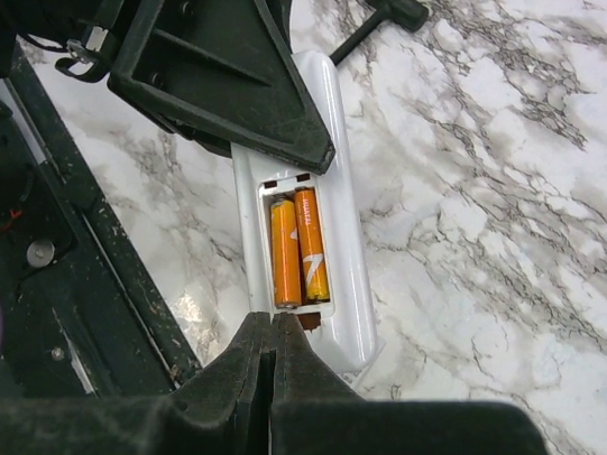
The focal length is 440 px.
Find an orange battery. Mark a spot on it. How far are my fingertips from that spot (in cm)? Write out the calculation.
Where the fingertips would meet: pixel (274, 324), depth ≈ 14.9 cm
Orange battery: pixel (305, 198), depth ≈ 17.1 cm
Ahead = object depth - fingertip depth = 17.1 - 14.9 = 2.2 cm
Right of the fingertips ≈ 1.1 cm
Down from the fingertips ≈ -4.6 cm
Straight-line distance = √(ahead² + right² + down²) = √(2.2² + 1.1² + (-4.6)²) = 5.2 cm
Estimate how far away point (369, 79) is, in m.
0.425
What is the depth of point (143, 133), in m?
0.452
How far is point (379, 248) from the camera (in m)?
0.380
